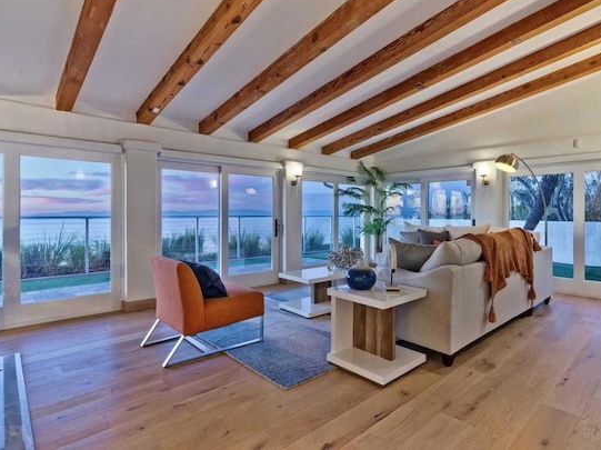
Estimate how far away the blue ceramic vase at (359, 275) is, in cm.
278.1
